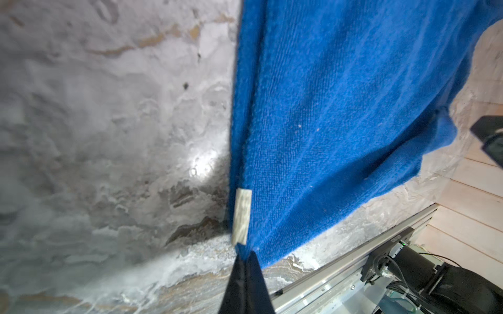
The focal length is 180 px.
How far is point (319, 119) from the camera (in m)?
0.095
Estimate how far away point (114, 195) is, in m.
0.069
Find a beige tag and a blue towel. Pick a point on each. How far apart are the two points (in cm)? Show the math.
Beige tag: pixel (243, 194), depth ≈ 8.9 cm
Blue towel: pixel (351, 74), depth ≈ 9.5 cm
Difference in the image plane ≈ 8.4 cm
Depth difference = 9.5 - 8.9 = 0.6 cm
Total distance = √(difference in the image plane² + depth difference²) = √(8.4² + 0.6²) = 8.4 cm
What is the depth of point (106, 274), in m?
0.080
